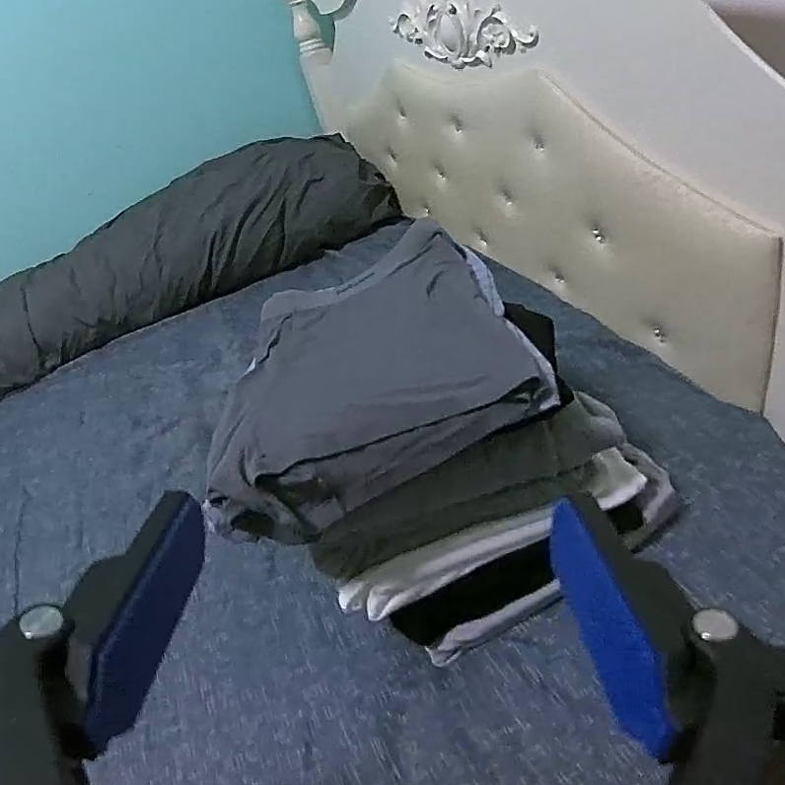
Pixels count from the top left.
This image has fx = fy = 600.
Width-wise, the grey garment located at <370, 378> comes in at 8.9 in.
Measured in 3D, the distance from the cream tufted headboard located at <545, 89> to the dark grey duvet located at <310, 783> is 28.4 in.
